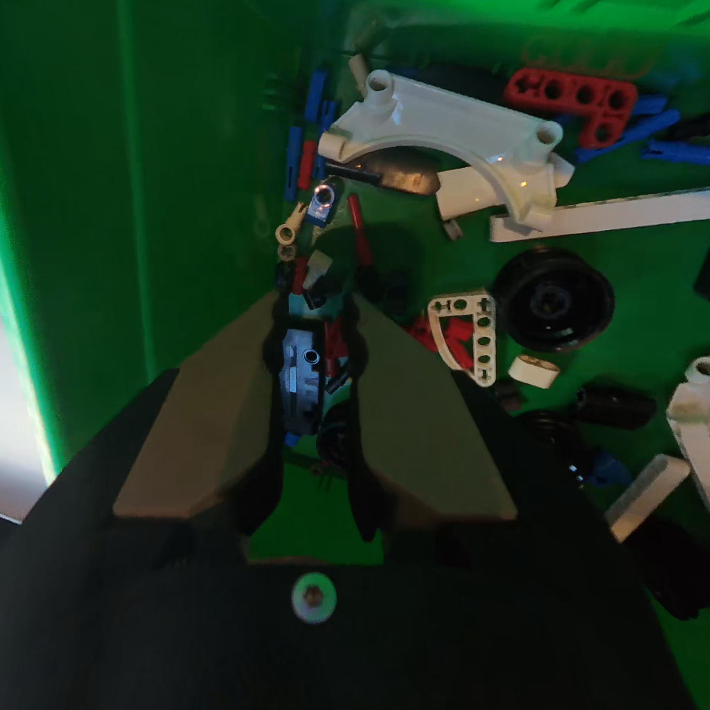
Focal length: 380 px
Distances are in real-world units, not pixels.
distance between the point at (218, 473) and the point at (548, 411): 13.9 centimetres
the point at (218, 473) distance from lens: 6.9 centimetres
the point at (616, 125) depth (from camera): 10.5 centimetres
